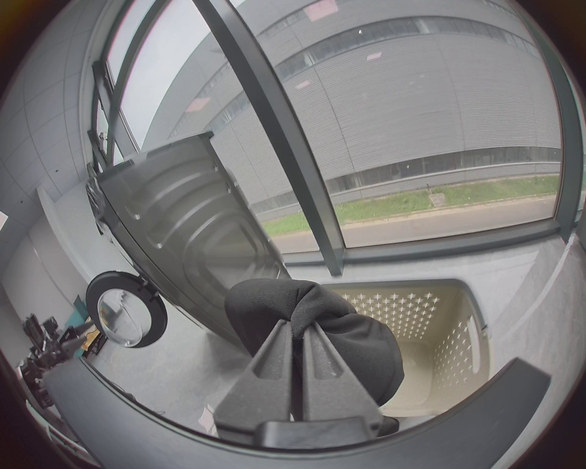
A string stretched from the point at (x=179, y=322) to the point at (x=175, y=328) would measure 6.4 cm.
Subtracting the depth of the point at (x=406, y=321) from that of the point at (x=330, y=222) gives 37.8 cm.
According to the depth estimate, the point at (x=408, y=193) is 54.4 cm from the camera.
